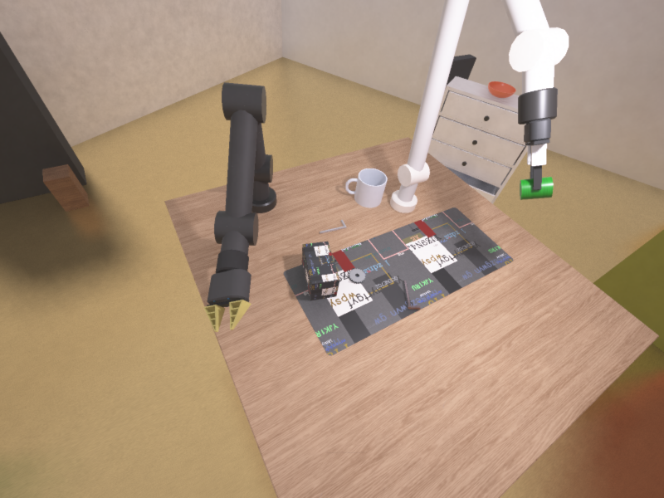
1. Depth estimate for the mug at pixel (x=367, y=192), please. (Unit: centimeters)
~96.2 centimetres.
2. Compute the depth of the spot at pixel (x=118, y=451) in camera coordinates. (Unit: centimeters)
~113.6 centimetres.
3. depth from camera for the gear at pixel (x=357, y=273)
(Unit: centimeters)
~82.3 centimetres.
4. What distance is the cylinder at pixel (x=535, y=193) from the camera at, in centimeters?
~60.9 centimetres.
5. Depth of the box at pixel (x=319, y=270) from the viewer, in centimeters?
~73.4 centimetres.
